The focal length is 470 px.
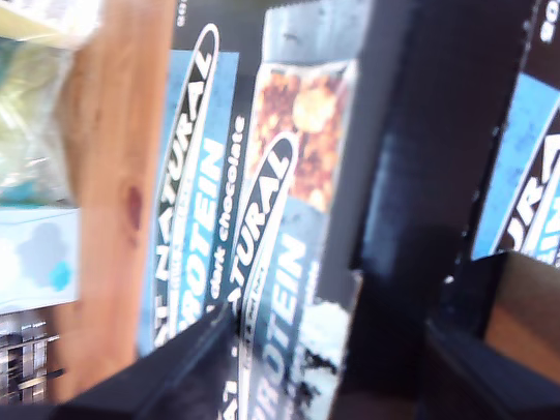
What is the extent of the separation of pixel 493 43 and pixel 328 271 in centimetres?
5.7

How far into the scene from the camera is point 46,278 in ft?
1.56

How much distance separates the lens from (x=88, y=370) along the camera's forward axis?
49.4cm

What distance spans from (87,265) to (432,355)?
43.8 cm

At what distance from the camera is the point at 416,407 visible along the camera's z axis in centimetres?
11.1

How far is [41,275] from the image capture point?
0.47 metres

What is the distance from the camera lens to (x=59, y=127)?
1.522 feet

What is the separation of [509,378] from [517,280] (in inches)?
1.74

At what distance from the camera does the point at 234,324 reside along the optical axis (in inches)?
5.07

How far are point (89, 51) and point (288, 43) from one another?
0.40 metres

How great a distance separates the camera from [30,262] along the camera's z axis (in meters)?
0.46

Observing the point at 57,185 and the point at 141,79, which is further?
the point at 57,185

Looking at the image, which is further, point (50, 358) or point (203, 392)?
point (50, 358)

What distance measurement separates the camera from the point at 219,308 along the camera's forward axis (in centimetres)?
12.5

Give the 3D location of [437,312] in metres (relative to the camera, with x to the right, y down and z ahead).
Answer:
(0.037, 0.024, 0.108)

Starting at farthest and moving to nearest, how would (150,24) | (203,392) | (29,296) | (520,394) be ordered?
1. (29,296)
2. (150,24)
3. (203,392)
4. (520,394)

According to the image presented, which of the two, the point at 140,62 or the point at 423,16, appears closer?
the point at 423,16

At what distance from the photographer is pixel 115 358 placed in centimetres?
44.8

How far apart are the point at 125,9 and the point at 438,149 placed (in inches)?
14.97

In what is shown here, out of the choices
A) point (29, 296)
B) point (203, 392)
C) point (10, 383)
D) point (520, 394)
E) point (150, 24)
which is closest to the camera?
point (520, 394)

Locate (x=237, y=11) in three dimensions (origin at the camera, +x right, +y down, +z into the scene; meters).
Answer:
(-0.012, -0.057, 0.136)

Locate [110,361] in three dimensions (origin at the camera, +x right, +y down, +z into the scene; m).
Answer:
(-0.161, 0.144, 0.456)

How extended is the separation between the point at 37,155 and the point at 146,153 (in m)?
0.14
